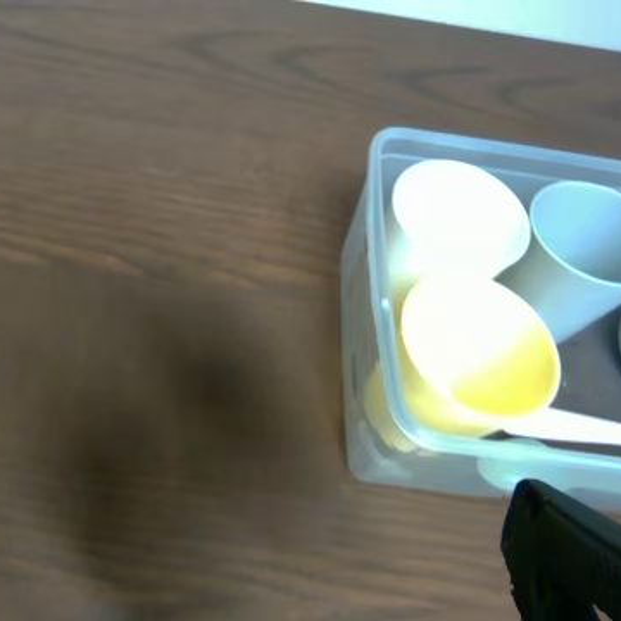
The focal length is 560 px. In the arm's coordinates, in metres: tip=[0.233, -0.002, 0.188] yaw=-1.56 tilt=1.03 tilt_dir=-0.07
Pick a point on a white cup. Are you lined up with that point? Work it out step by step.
White cup: at (461, 218)
Spot straight below the gripper: (169, 610)
Offset right in the picture ≈ 0.141 m
Offset up in the picture ≈ 0.183 m
Picture right, in the arm's axes = (cos(yaw), sin(yaw)) = (cos(-1.56), sin(-1.56)) = (0.011, -1.000)
Picture up, in the arm's axes = (-sin(yaw), cos(yaw)) = (1.000, 0.011)
Move = offset right × picture right + offset up × picture up = 0.141 × (0.011, -1.000) + 0.183 × (1.000, 0.011) = (0.185, -0.139) m
Target = tip + move = (0.233, -0.002) + (0.185, -0.139) = (0.418, -0.141) m
Distance to move = √(0.185² + (-0.139)²) = 0.231 m
Lined up (within 0.02 m)? 0.231 ≥ 0.02, so no
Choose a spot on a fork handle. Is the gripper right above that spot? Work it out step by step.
Fork handle: at (561, 425)
Spot straight below the gripper: (169, 610)
Offset right in the picture ≈ 0.229 m
Offset up in the picture ≈ 0.103 m
Picture right, in the arm's axes = (cos(yaw), sin(yaw)) = (cos(-1.56), sin(-1.56)) = (0.011, -1.000)
Picture up, in the arm's axes = (-sin(yaw), cos(yaw)) = (1.000, 0.011)
Move = offset right × picture right + offset up × picture up = 0.229 × (0.011, -1.000) + 0.103 × (1.000, 0.011) = (0.106, -0.228) m
Target = tip + move = (0.233, -0.002) + (0.106, -0.228) = (0.339, -0.230) m
Distance to move = √(0.106² + (-0.228)²) = 0.251 m
Lined up (within 0.02 m)? 0.251 ≥ 0.02, so no
